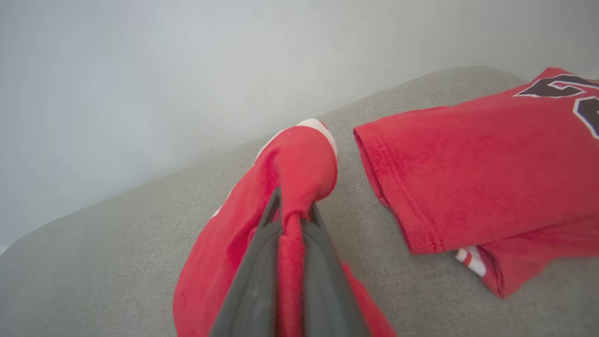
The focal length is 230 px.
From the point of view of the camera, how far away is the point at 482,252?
123mm

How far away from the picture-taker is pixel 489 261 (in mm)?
121

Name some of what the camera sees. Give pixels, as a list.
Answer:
- jersey [482,164]

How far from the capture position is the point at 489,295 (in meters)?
0.119

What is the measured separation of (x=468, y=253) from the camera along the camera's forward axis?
0.125 m
